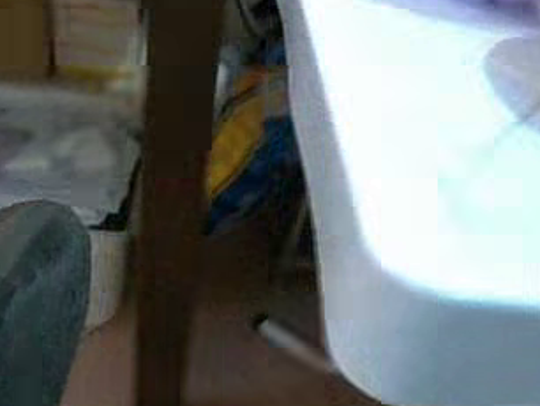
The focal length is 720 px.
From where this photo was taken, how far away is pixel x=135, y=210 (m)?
approx. 1.011 metres
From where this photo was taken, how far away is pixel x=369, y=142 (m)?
approx. 0.246 metres
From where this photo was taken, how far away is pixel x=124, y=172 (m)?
approx. 0.977 metres
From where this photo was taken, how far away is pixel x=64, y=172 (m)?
approx. 0.954 metres
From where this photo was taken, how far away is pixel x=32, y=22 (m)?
approx. 1.031 metres
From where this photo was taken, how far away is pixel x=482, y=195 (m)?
approx. 0.220 metres
